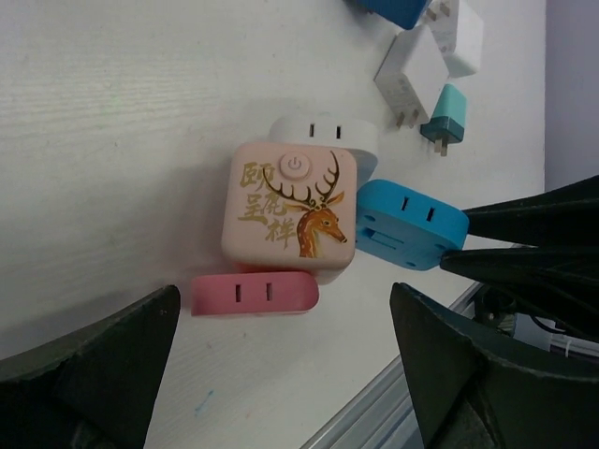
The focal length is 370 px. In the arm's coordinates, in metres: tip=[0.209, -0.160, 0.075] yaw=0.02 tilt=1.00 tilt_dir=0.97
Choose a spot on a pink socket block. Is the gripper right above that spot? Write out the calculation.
Pink socket block: at (290, 292)
Going straight down, the gripper lands at: (280, 286)
Offset right in the picture ≈ 0.003 m
Offset up in the picture ≈ -0.003 m
Picture right, in the arm's axes = (cos(yaw), sin(yaw)) = (cos(0.02), sin(0.02)) = (1.000, 0.020)
Picture up, in the arm's axes = (-sin(yaw), cos(yaw)) = (-0.020, 1.000)
Move = offset right · picture right + offset up · picture up = 0.003 · (1.000, 0.020) + (-0.003) · (-0.020, 1.000) = (0.003, -0.003) m
New position = tip + move = (0.209, -0.160) + (0.003, -0.003) = (0.212, -0.163) m
Distance to move = √(0.003² + (-0.003)²) = 0.004 m
Lined up (within 0.02 m)? 0.004 < 0.02, so yes
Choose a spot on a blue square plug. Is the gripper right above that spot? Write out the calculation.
Blue square plug: at (406, 228)
Going straight down, the gripper lands at: (280, 286)
Offset right in the picture ≈ 0.052 m
Offset up in the picture ≈ 0.023 m
Picture right, in the arm's axes = (cos(yaw), sin(yaw)) = (cos(0.02), sin(0.02)) = (1.000, 0.020)
Picture up, in the arm's axes = (-sin(yaw), cos(yaw)) = (-0.020, 1.000)
Move = offset right · picture right + offset up · picture up = 0.052 · (1.000, 0.020) + 0.023 · (-0.020, 1.000) = (0.052, 0.024) m
New position = tip + move = (0.209, -0.160) + (0.052, 0.024) = (0.261, -0.136) m
Distance to move = √(0.052² + 0.024²) = 0.057 m
Lined up (within 0.02 m)? 0.057 ≥ 0.02, so no
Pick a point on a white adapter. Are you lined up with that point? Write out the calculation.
White adapter: at (352, 135)
Going straight down, the gripper lands at: (280, 286)
Offset right in the picture ≈ 0.041 m
Offset up in the picture ≈ 0.065 m
Picture right, in the arm's axes = (cos(yaw), sin(yaw)) = (cos(0.02), sin(0.02)) = (1.000, 0.020)
Picture up, in the arm's axes = (-sin(yaw), cos(yaw)) = (-0.020, 1.000)
Move = offset right · picture right + offset up · picture up = 0.041 · (1.000, 0.020) + 0.065 · (-0.020, 1.000) = (0.040, 0.066) m
New position = tip + move = (0.209, -0.160) + (0.040, 0.066) = (0.249, -0.094) m
Distance to move = √(0.040² + 0.066²) = 0.077 m
Lined up (within 0.02 m)? 0.077 ≥ 0.02, so no
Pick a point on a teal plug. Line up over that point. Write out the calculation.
Teal plug: at (444, 130)
Going straight down, the gripper lands at: (280, 286)
Offset right in the picture ≈ 0.227 m
Offset up in the picture ≈ 0.096 m
Picture right, in the arm's axes = (cos(yaw), sin(yaw)) = (cos(0.02), sin(0.02)) = (1.000, 0.020)
Picture up, in the arm's axes = (-sin(yaw), cos(yaw)) = (-0.020, 1.000)
Move = offset right · picture right + offset up · picture up = 0.227 · (1.000, 0.020) + 0.096 · (-0.020, 1.000) = (0.225, 0.101) m
New position = tip + move = (0.209, -0.160) + (0.225, 0.101) = (0.434, -0.059) m
Distance to move = √(0.225² + 0.101²) = 0.247 m
Lined up to begin with (within 0.02 m)? 0.247 ≥ 0.02, so no
